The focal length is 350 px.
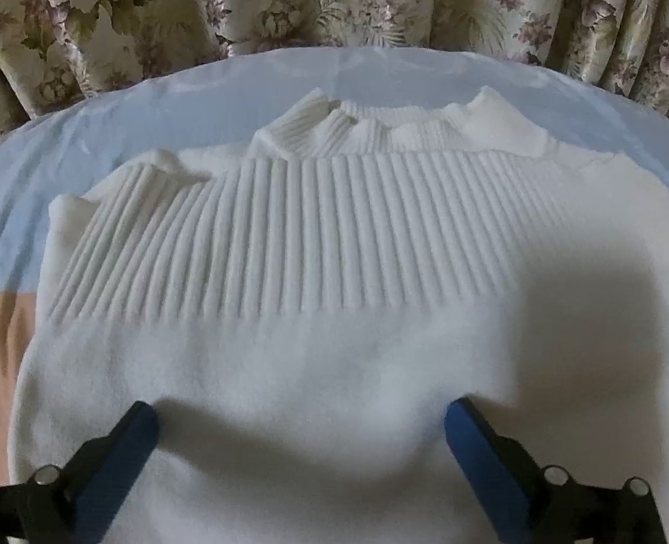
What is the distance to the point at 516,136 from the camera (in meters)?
0.20

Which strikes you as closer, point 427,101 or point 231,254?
point 231,254

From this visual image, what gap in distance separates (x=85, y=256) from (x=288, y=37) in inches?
19.17

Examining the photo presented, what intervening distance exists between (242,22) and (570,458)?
553 millimetres

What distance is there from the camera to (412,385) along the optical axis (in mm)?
111

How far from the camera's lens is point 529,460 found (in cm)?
7.0

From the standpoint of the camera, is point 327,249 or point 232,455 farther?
point 327,249

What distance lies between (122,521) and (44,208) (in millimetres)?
217

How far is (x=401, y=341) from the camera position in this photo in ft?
0.40

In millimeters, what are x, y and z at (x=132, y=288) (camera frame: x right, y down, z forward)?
(-80, 5, 124)

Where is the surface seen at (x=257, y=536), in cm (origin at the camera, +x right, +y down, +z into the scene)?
(-2.2, 8.3, 8.5)

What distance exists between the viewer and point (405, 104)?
0.23m

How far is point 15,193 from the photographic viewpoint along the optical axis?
7.64 inches

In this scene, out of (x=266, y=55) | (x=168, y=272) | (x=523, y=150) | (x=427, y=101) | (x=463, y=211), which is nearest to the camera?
(x=168, y=272)

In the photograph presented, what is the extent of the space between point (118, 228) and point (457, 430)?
162 mm

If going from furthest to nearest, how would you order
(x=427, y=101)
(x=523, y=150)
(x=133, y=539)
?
(x=427, y=101)
(x=523, y=150)
(x=133, y=539)

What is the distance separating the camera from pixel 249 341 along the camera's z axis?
0.386 feet

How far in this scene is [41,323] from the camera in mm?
111

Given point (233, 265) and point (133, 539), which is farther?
point (233, 265)

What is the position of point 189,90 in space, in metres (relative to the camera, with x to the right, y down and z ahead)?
(-0.117, -0.156, 0.249)

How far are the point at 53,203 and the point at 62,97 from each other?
19.20 inches

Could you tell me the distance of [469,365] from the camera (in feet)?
0.38
